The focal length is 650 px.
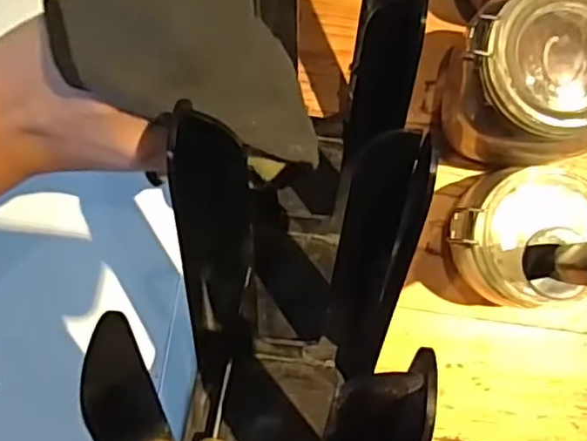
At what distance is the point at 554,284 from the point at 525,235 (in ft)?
0.121

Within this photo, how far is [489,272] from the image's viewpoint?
0.427 m

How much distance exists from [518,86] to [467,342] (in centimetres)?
22.6

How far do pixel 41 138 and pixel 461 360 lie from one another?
1.165 ft

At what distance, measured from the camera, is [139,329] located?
49.2 centimetres

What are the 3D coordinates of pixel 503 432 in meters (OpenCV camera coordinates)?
(0.172, 0.173, 0.516)

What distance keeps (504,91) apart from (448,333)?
21.6cm

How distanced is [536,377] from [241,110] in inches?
13.91

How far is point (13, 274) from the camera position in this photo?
0.490 metres

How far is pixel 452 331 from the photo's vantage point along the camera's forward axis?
1.708 feet

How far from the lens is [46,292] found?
49.1 cm

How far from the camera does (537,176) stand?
0.419 meters

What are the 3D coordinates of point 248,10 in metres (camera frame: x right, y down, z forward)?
(-0.019, -0.095, 0.300)

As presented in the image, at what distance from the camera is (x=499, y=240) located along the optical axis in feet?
1.390

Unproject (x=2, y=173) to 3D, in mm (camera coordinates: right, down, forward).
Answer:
(-142, -23, 339)

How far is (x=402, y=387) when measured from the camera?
0.642 feet

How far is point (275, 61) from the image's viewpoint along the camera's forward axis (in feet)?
1.040

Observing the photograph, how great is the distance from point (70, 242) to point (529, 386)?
0.372 metres
